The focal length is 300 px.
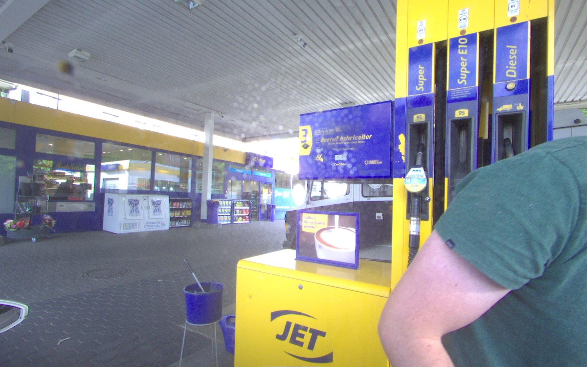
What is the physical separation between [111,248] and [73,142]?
4.71 metres

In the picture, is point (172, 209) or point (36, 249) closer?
point (36, 249)

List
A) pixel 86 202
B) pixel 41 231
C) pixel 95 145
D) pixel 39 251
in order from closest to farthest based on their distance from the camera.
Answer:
pixel 39 251 → pixel 41 231 → pixel 86 202 → pixel 95 145

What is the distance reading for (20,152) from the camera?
812 cm

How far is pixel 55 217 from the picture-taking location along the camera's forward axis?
28.8 feet

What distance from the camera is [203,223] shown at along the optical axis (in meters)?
12.1

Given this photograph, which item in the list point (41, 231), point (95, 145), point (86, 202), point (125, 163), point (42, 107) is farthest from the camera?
point (125, 163)

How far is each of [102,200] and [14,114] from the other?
124 inches

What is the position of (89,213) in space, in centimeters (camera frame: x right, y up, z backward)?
(-649, -73, -952)

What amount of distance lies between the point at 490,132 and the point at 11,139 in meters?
10.8

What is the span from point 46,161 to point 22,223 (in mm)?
2307

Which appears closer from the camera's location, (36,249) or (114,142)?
(36,249)

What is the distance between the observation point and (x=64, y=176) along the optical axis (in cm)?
1275

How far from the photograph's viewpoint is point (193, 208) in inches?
479

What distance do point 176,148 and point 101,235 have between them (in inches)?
176

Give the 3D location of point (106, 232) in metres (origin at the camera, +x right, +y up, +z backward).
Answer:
(-5.84, -1.31, -9.37)

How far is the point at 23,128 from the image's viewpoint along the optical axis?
815cm

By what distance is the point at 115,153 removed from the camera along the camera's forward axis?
13.2 metres

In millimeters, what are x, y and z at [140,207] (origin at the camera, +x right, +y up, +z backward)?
(-5079, -596, -9945)

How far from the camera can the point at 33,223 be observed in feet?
26.8

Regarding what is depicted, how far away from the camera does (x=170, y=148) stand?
11.8 meters

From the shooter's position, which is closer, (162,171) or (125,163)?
(125,163)

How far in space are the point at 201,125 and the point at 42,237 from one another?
8468mm
